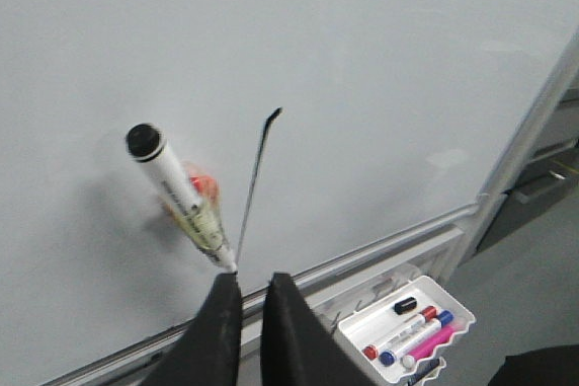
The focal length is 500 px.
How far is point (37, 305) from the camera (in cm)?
24.0
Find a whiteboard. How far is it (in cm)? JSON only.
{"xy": [404, 58], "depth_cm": 33.3}
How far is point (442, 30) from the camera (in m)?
0.345
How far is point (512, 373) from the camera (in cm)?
95.9
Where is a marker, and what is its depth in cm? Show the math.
Location: (195, 213)
Edges: (170, 209), (196, 189)
Size in pixels = sqrt((196 - 170)**2 + (209 - 189)**2) = 33 px
Actual size ~ 1.5 cm
Depth = focal length * actual size / size in pixels = 500 * 1.5 / 33 = 22.7 cm
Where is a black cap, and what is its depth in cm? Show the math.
Location: (144, 137)
Edges: (130, 153), (155, 128)
Size in pixels = sqrt((155 - 130)**2 + (153 - 128)**2) = 35 px
Actual size ~ 1.4 cm
Depth = focal length * actual size / size in pixels = 500 * 1.4 / 35 = 20.0 cm
